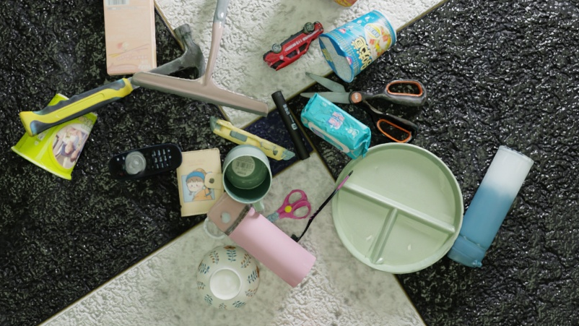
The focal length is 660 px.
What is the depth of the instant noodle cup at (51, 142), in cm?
114.9
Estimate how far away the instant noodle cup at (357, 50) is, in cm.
115.1
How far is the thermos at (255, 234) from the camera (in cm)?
115.0
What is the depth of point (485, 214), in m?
1.128
